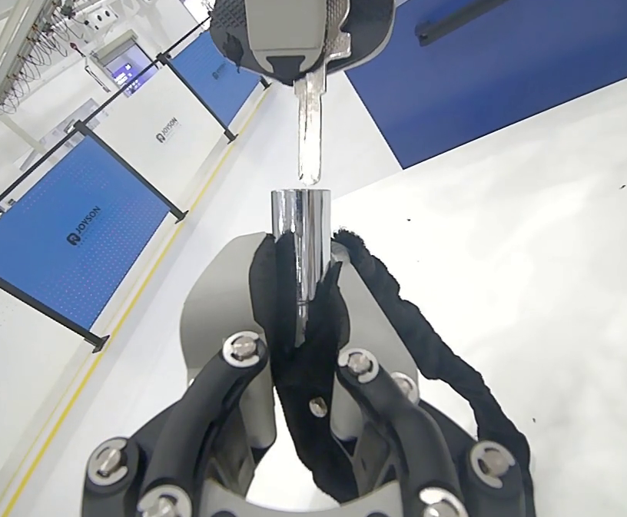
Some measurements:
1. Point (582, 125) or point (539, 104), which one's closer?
point (582, 125)
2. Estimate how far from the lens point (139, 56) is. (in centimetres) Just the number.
502.3
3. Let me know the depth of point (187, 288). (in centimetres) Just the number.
246.2
